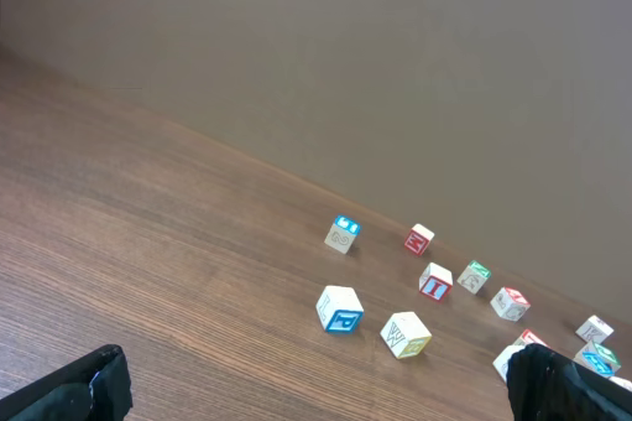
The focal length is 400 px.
The cube @ (406,334) lies to the gripper's right.
The cube @ (406,334) lies ahead of the gripper tips, along the gripper axis, by 8.4 inches.
